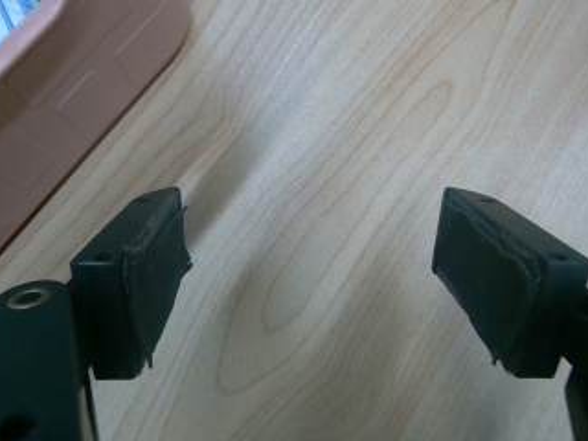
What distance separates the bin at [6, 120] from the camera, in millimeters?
I'd say 99 mm.
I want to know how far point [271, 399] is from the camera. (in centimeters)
11.3 cm or so.
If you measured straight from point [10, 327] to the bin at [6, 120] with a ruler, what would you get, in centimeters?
Roughly 6.5 cm.
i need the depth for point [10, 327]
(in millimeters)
60 mm or so.
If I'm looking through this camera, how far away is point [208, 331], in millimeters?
Estimated at 119 mm.
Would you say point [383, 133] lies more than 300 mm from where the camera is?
No
